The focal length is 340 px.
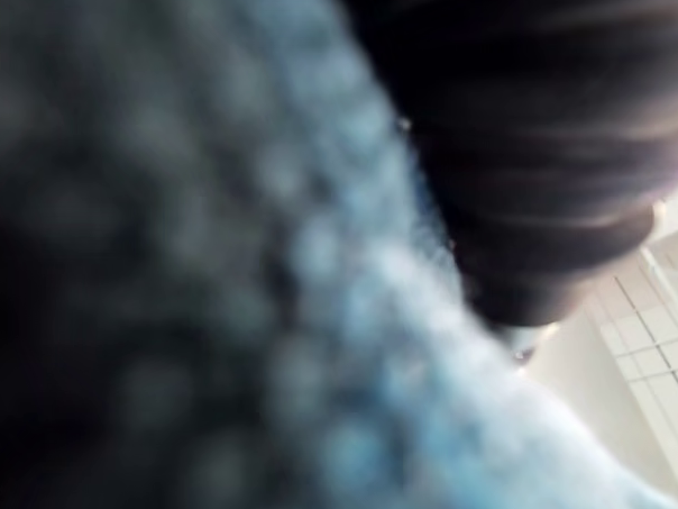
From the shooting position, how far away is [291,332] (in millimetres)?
75

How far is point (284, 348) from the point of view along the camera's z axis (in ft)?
0.241

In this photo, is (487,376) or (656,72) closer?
(487,376)

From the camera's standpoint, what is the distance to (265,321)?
73mm

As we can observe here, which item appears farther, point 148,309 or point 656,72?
point 656,72

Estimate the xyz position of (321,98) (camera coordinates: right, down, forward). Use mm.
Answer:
(-5, -44, 95)

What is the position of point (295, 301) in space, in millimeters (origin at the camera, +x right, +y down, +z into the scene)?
(-10, 11, 78)

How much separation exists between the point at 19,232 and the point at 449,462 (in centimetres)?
8.2

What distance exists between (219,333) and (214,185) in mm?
32

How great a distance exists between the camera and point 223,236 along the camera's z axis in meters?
0.073

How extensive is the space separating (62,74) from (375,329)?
0.082m

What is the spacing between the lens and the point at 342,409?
7.3 cm

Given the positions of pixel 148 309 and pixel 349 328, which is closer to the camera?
pixel 148 309

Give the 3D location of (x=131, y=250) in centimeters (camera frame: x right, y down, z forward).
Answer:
(-3.9, -0.1, 6.3)

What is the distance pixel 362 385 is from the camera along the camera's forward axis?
0.254 ft

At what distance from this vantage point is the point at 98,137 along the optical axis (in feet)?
0.209

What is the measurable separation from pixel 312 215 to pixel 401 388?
0.157ft

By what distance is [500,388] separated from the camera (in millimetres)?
66

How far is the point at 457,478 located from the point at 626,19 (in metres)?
0.119

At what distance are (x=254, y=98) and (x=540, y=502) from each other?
0.367 ft

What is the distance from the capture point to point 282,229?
0.081 m
